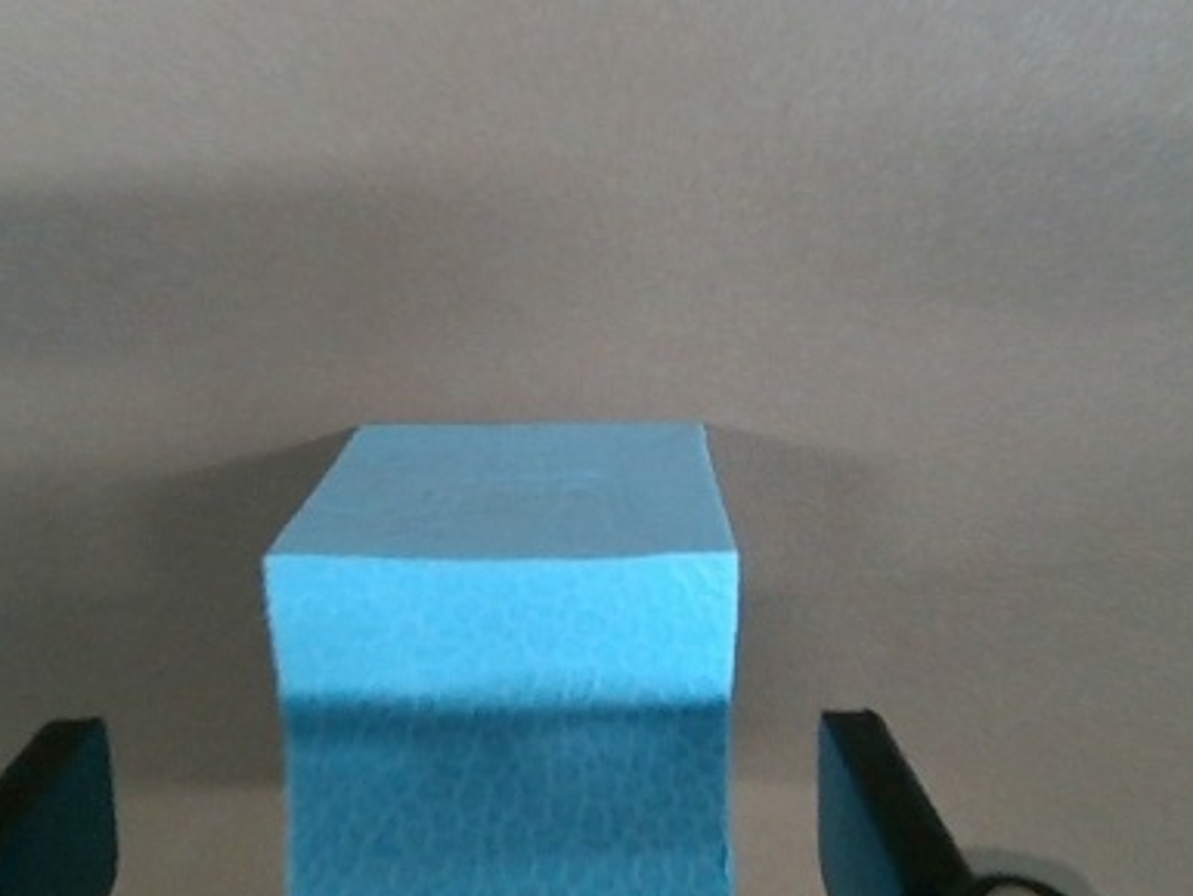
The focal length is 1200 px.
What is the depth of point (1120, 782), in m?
0.221
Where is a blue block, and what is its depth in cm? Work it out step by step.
Pixel: (503, 609)
Edge pixels: (280, 702), (732, 702)
Size in pixels = 732 − 280 = 452 px
True size ≈ 5.4 cm
Depth = focal length × true size / size in pixels = 1200 × 5.4 / 452 = 14.3 cm
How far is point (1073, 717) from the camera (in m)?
0.220
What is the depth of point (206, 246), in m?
0.215
